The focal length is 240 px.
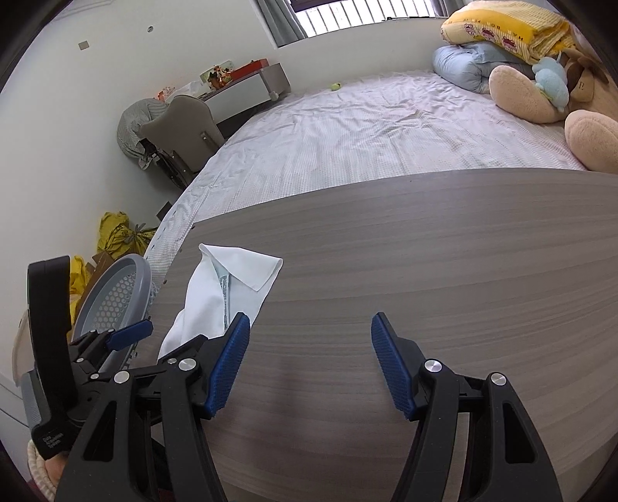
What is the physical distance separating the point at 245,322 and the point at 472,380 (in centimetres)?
10.8

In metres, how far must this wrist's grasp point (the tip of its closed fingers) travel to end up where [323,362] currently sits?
0.042

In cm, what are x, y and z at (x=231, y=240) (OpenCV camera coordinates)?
(-9.8, -2.9, 28.4)

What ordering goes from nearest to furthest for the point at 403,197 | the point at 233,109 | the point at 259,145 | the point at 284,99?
the point at 403,197 → the point at 259,145 → the point at 233,109 → the point at 284,99

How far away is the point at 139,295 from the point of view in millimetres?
261

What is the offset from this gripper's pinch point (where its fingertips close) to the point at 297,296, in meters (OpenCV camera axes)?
(-0.012, -0.009, 0.069)

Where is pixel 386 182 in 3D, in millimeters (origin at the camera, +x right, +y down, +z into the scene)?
(86, -92, 248)

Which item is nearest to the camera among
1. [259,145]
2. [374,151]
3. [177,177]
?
[374,151]

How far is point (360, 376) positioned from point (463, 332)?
0.248 feet

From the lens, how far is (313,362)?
0.158 metres

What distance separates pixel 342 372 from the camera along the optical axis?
0.147 metres

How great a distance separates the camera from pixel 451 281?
0.155 m

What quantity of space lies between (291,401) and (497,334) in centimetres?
14.9

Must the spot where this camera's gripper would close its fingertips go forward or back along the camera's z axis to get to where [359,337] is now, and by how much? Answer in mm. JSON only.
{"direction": "forward", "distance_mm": 29}

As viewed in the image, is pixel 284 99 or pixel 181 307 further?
pixel 284 99

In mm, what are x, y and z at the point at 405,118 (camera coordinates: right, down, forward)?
(279, -424, 560)

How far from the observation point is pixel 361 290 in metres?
0.180

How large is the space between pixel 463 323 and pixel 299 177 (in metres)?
0.460

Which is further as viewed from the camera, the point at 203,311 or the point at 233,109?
the point at 233,109

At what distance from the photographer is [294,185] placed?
1.623ft

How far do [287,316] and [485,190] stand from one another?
0.236m

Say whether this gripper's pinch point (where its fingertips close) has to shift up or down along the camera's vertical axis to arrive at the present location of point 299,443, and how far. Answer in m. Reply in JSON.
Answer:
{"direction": "down", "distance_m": 0.081}

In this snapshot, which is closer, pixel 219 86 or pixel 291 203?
pixel 291 203

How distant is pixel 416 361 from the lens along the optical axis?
79 millimetres

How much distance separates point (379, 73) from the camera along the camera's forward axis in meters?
1.108

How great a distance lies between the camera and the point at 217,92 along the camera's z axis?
105.7 cm

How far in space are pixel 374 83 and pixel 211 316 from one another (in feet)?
4.333
